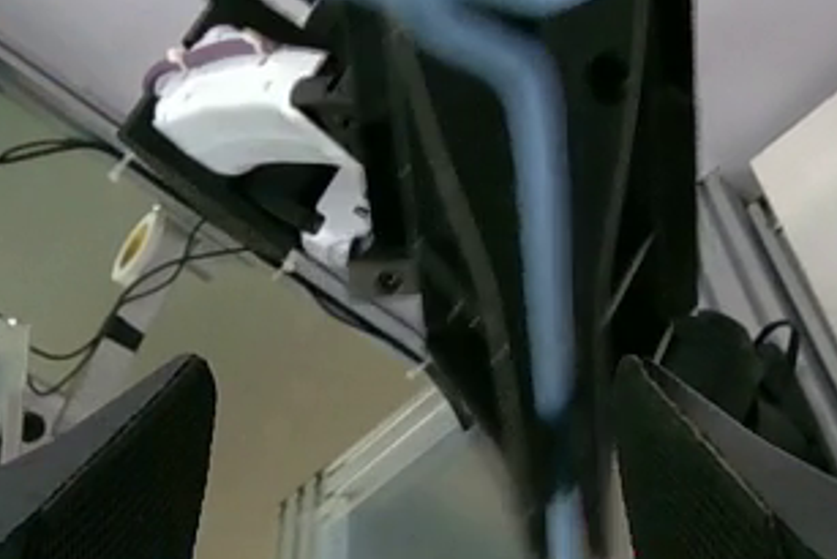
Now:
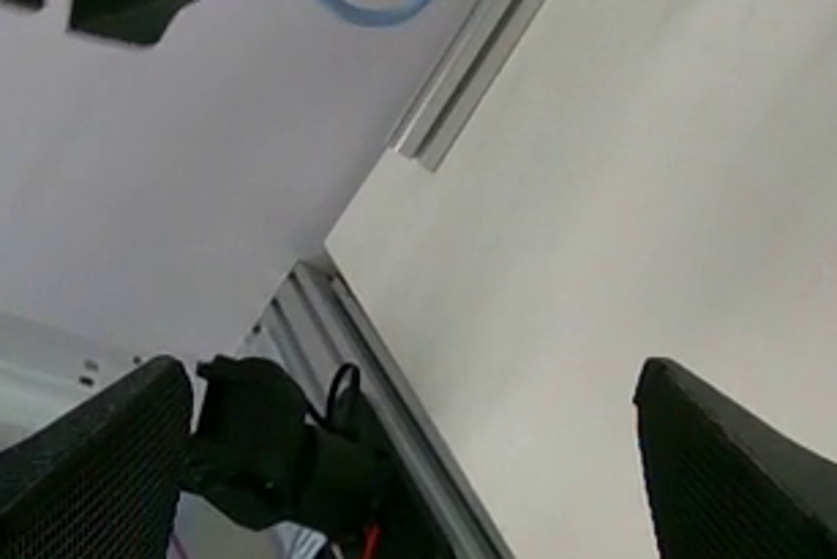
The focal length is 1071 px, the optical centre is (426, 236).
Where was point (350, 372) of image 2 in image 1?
[782, 330]
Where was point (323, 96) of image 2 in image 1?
[804, 6]
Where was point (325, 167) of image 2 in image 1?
[778, 82]
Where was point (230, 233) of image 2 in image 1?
hidden
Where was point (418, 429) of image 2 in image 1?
out of view
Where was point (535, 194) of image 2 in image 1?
out of view
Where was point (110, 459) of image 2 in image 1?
on the gripper
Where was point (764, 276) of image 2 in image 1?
out of view
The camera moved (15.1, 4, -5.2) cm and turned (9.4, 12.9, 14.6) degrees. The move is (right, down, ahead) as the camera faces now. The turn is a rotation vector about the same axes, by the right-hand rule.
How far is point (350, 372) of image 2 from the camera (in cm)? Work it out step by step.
Match in image 1: (782, 330)
Lens distortion: small
Without the rotation = (782, 330) rotated by (-9.4, -12.9, -14.6) degrees = (569, 439)
Parallax in x = 569 - 350 = 219 px
Pixels from centre = 569 - 426 = 143 px
Depth = (focal length * move right - pixels from centre * move ahead) / parallax = (1071 * 15.1 - 143 * (-5.2)) / 219 = (16172.1 - (-743.6)) / 219 = 16915.7 / 219 = 77.2 cm
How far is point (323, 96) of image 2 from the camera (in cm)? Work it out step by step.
Match in image 1: (804, 6)
Lens distortion: small
Without the rotation = (804, 6) rotated by (-9.4, -12.9, -14.6) degrees = (502, 139)
Parallax in x = 502 - 323 = 179 px
Pixels from centre = 502 - 426 = 76 px
Depth = (focal length * move right - pixels from centre * move ahead) / parallax = (1071 * 15.1 - 76 * (-5.2)) / 179 = (16172.1 - (-395.2)) / 179 = 16567.3 / 179 = 92.6 cm
